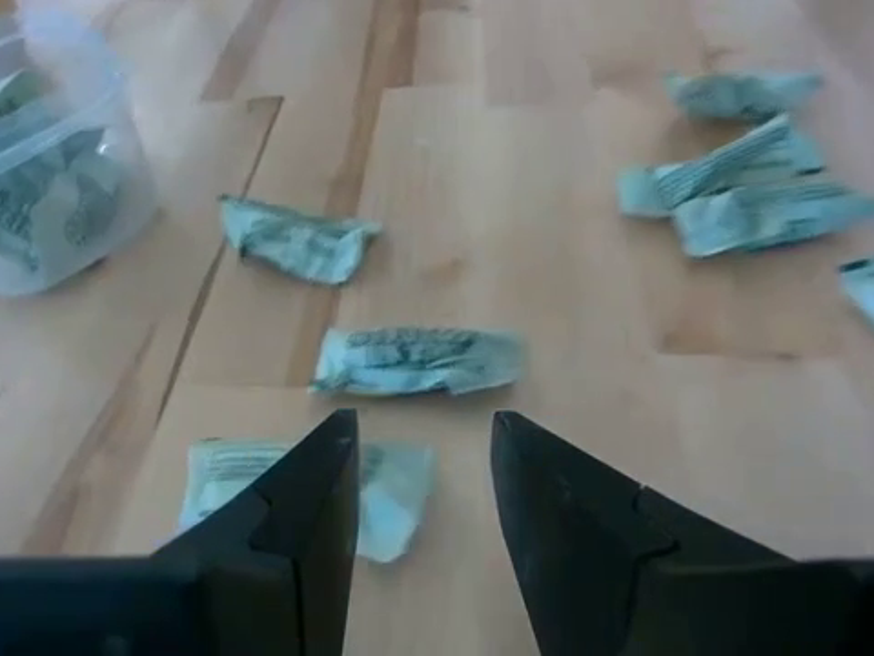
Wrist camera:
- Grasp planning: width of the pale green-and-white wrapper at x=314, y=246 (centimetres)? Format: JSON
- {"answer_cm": 2.0}
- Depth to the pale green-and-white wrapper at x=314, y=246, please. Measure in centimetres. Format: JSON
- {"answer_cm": 18.4}
